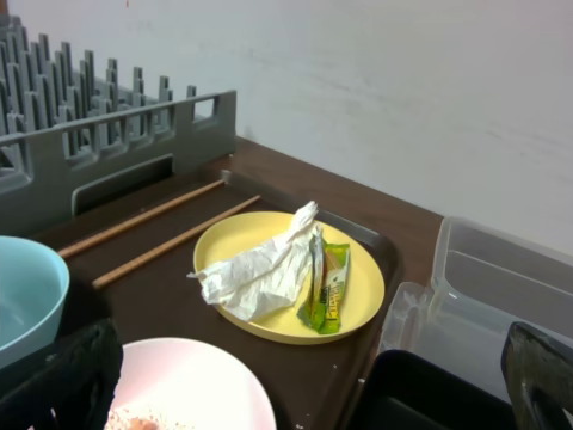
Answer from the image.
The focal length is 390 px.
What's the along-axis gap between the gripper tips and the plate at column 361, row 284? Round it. roughly 10 in
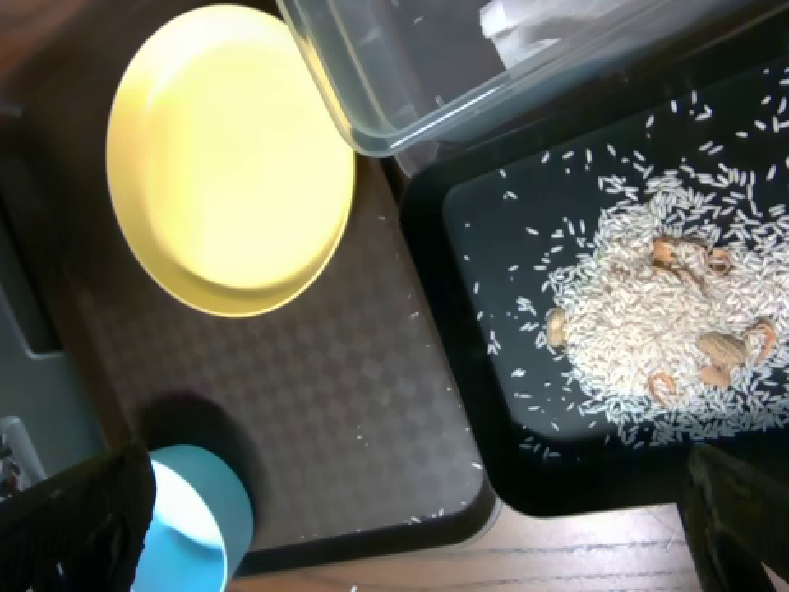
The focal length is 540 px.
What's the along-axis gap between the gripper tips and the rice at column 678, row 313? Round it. roughly 6 in
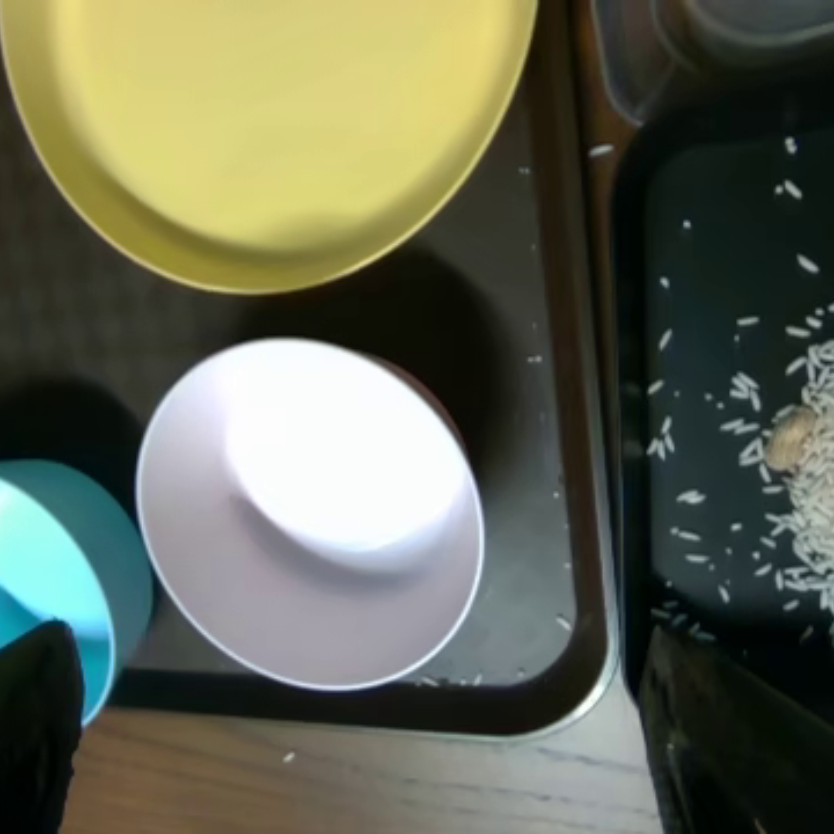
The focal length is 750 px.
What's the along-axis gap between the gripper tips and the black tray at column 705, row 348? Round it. roughly 6 in
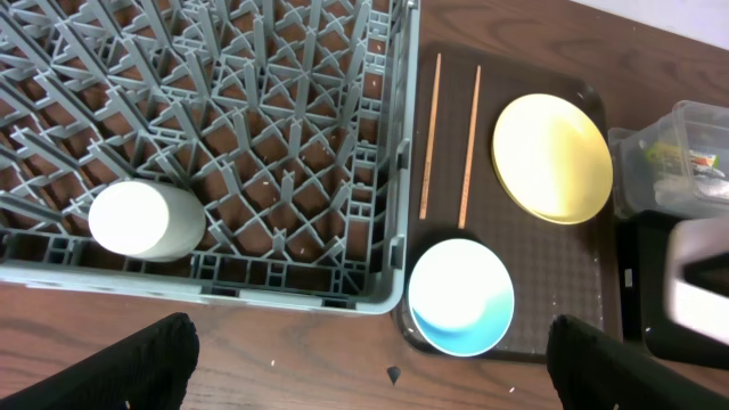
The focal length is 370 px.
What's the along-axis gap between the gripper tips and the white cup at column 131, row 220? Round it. roughly 7 in
